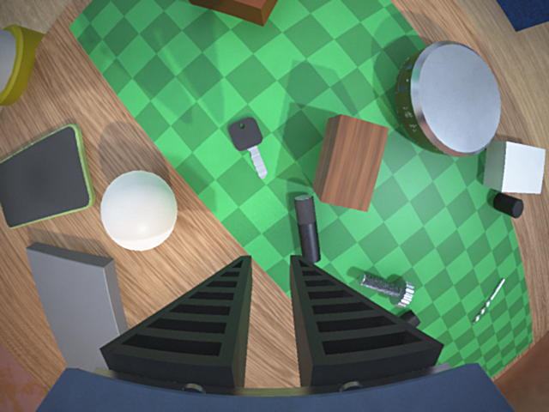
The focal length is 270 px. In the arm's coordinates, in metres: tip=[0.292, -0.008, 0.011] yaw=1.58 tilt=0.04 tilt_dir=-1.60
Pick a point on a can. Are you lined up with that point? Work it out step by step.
Can: at (448, 99)
Spot straight below the gripper: (274, 218)
Error right in the image ≈ 0.118 m
Error up in the image ≈ 0.091 m
Image right, in the arm's axes = (cos(yaw), sin(yaw)) = (cos(1.58), sin(1.58)) = (-0.009, 1.000)
Image up, in the arm's axes = (-sin(yaw), cos(yaw)) = (-1.000, -0.009)
Move = error right × image right + error up × image up = 0.118 × (-0.009, 1.000) + 0.091 × (-1.000, -0.009) = (-0.092, 0.117) m
Goal = tip + move = (0.292, -0.008) + (-0.092, 0.117) = (0.200, 0.109) m
Distance to move = √((-0.092)² + 0.117²) = 0.149 m
Lined up (within 0.02 m)? 0.149 ≥ 0.02, so no
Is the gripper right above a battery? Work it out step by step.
Battery: at (307, 227)
Spot straight below the gripper: (274, 218)
Error right in the image ≈ 0.024 m
Error up in the image ≈ -0.002 m
Image right, in the arm's axes = (cos(yaw), sin(yaw)) = (cos(1.58), sin(1.58)) = (-0.009, 1.000)
Image up, in the arm's axes = (-sin(yaw), cos(yaw)) = (-1.000, -0.009)
Move = error right × image right + error up × image up = 0.024 × (-0.009, 1.000) + (-0.002) × (-1.000, -0.009) = (0.002, 0.024) m
Goal = tip + move = (0.292, -0.008) + (0.002, 0.024) = (0.294, 0.016) m
Distance to move = √(0.002² + 0.024²) = 0.024 m
Lined up (within 0.02 m)? 0.024 ≥ 0.02, so no
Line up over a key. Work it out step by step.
Key: at (249, 142)
Spot straight below the gripper: (274, 218)
Error right in the image ≈ -0.016 m
Error up in the image ≈ 0.057 m
Image right, in the arm's axes = (cos(yaw), sin(yaw)) = (cos(1.58), sin(1.58)) = (-0.009, 1.000)
Image up, in the arm's axes = (-sin(yaw), cos(yaw)) = (-1.000, -0.009)
Move = error right × image right + error up × image up = -0.016 × (-0.009, 1.000) + 0.057 × (-1.000, -0.009) = (-0.057, -0.017) m
Goal = tip + move = (0.292, -0.008) + (-0.057, -0.017) = (0.235, -0.025) m
Distance to move = √((-0.057)² + (-0.017)²) = 0.059 m
Lined up already (within 0.02 m)? 0.059 ≥ 0.02, so no
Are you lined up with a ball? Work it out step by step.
Ball: at (138, 210)
Spot straight below the gripper: (274, 218)
Error right in the image ≈ -0.082 m
Error up in the image ≈ 0.020 m
Image right, in the arm's axes = (cos(yaw), sin(yaw)) = (cos(1.58), sin(1.58)) = (-0.009, 1.000)
Image up, in the arm's axes = (-sin(yaw), cos(yaw)) = (-1.000, -0.009)
Move = error right × image right + error up × image up = -0.082 × (-0.009, 1.000) + 0.020 × (-1.000, -0.009) = (-0.019, -0.082) m
Goal = tip + move = (0.292, -0.008) + (-0.019, -0.082) = (0.273, -0.090) m
Distance to move = √((-0.019)² + (-0.082)²) = 0.084 m
Lined up (within 0.02 m)? 0.084 ≥ 0.02, so no
